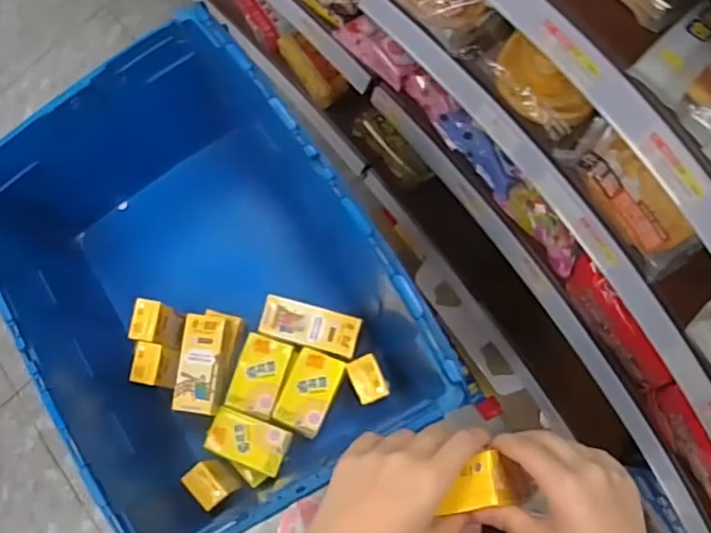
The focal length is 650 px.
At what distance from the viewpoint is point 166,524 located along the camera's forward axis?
0.73 metres

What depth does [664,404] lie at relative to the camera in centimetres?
85.1

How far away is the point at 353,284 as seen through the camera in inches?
34.45

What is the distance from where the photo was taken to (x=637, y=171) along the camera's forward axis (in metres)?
0.64

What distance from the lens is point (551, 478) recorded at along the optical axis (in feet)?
1.19

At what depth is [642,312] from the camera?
0.69 meters

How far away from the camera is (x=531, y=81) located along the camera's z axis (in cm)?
70.7

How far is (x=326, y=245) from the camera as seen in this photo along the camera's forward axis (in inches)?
35.35

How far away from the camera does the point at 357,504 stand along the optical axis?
35.6 centimetres
